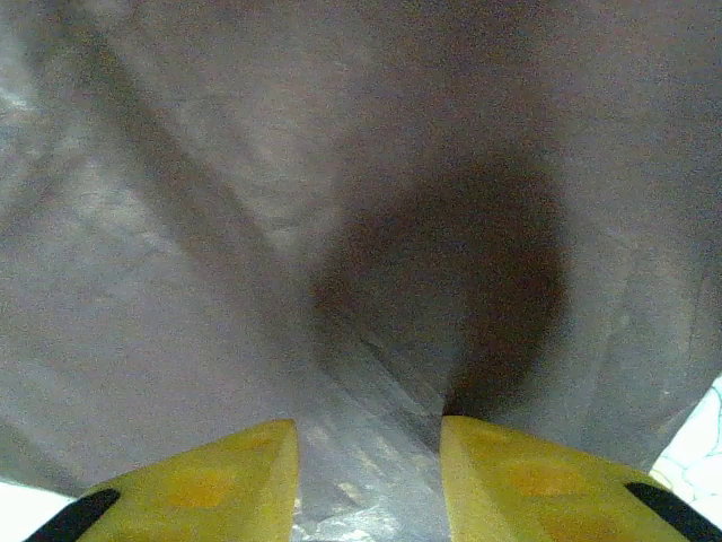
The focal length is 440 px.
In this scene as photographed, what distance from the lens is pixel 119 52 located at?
7.0 cm

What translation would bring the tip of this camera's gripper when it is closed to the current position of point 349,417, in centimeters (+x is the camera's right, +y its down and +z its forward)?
(-0.5, -0.1, 1.1)

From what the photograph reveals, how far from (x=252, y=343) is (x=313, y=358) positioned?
0.047 ft

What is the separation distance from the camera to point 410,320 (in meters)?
0.084

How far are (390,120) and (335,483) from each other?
3.88 inches

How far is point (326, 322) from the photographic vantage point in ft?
0.295

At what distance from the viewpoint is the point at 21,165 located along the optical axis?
0.088 meters

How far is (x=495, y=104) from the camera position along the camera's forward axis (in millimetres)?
61

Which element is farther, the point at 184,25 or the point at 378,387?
the point at 378,387

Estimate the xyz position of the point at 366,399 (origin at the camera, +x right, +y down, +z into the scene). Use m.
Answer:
(0.000, 0.029, 0.099)

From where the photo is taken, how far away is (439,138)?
65 millimetres

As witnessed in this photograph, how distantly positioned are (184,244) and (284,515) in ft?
0.181

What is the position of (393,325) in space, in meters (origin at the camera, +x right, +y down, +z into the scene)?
(0.006, 0.011, 0.086)

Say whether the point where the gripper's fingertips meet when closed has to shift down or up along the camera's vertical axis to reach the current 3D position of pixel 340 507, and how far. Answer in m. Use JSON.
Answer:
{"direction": "down", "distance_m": 0.033}

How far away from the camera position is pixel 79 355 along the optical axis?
0.118 meters

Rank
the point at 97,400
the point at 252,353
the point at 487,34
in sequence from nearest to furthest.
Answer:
the point at 487,34 < the point at 252,353 < the point at 97,400

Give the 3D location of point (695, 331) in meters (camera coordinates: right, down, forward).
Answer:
(0.054, 0.010, 0.071)

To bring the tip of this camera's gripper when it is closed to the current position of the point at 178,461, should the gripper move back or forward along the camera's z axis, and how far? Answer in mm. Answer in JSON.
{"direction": "back", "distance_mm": 22}

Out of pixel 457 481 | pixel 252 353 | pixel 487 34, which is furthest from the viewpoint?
pixel 252 353

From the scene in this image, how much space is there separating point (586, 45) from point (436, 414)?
0.074 meters

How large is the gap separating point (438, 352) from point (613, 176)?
0.044 meters

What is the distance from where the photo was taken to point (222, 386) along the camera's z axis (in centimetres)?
11.0

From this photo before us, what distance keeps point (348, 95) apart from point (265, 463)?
0.059 m

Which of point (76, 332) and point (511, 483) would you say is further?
point (76, 332)

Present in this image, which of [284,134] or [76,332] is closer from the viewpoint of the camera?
[284,134]

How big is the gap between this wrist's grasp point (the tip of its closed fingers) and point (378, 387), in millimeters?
11

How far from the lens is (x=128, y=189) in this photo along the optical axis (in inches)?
3.32
